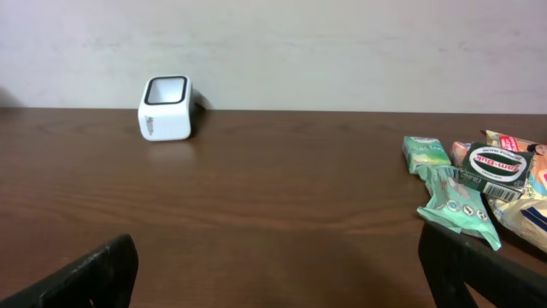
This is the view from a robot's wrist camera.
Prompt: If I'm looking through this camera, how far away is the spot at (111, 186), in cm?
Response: Somewhere near 39.5 cm.

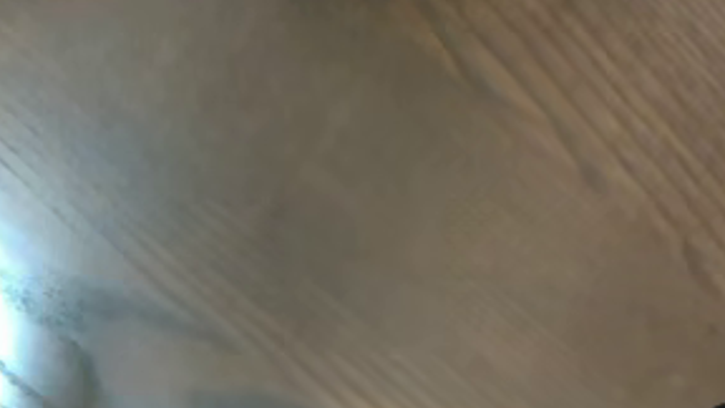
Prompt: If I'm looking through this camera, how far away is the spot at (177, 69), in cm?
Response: Somewhere near 39.1 cm.

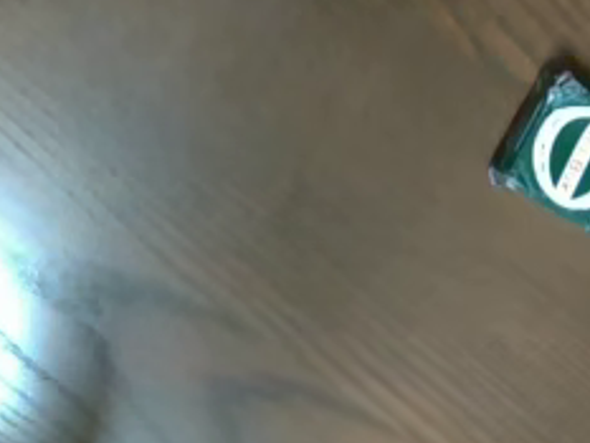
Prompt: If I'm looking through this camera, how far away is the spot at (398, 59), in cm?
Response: Somewhere near 41.4 cm.

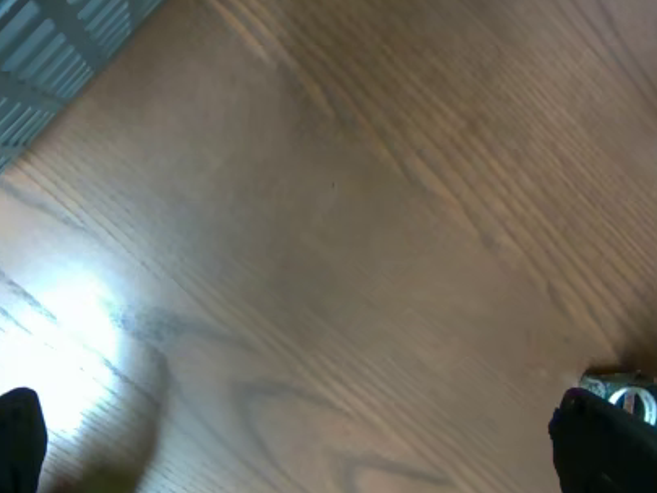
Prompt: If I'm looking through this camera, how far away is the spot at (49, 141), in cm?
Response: Somewhere near 36.1 cm.

